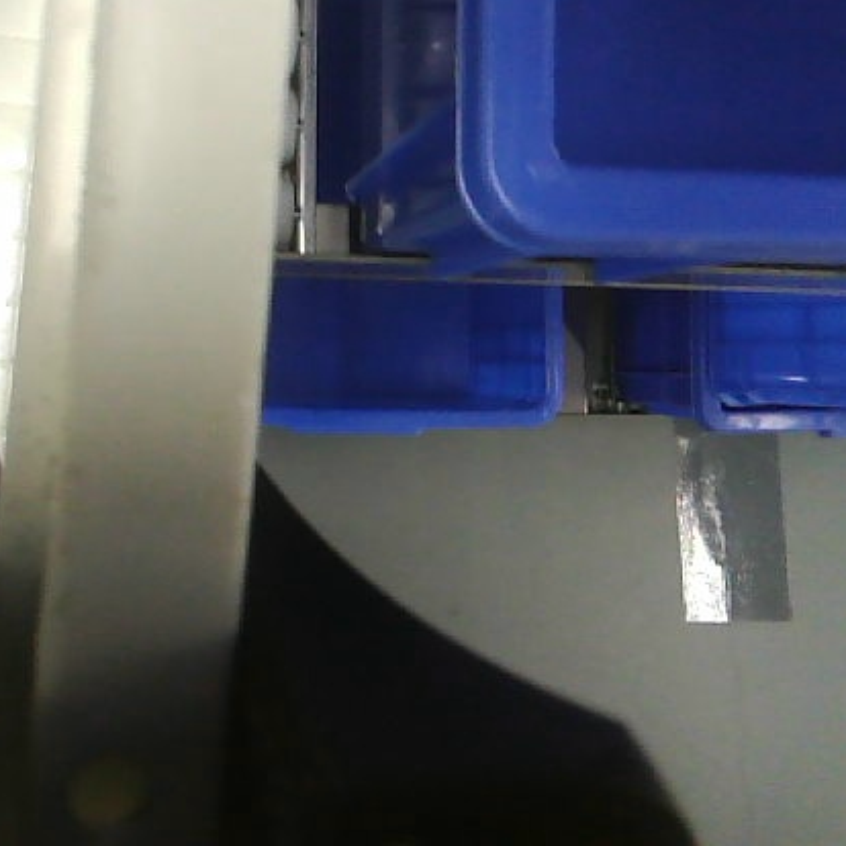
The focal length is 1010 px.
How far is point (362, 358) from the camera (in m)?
0.986
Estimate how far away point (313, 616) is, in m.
0.083
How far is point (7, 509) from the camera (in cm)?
9.4
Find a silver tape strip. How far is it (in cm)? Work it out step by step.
Position in the image: (734, 528)
Edge pixels: (678, 526), (784, 518)
Span in pixels = sqrt((784 - 678)^2 + (526 - 518)^2) = 106 px
Real span: about 12.2 cm
Distance from the camera = focal length * real span / span in pixels = 1010 * 12.2 / 106 = 116.2 cm
